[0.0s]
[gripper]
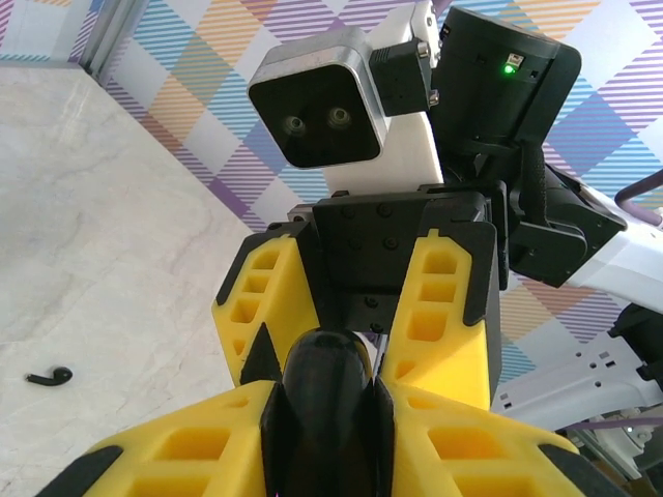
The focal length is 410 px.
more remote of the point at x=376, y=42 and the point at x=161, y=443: point at x=376, y=42
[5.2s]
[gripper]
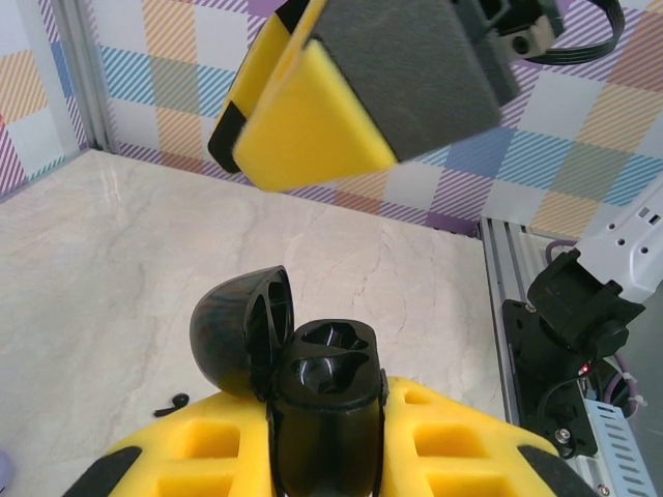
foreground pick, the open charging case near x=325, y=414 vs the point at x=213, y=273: open charging case near x=325, y=414
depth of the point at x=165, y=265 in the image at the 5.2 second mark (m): 0.528
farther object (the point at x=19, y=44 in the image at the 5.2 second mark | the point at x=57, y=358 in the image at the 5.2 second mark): point at x=19, y=44 in the image at the 5.2 second mark
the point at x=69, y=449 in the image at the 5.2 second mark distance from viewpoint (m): 0.340
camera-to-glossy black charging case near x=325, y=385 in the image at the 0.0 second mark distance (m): 0.078
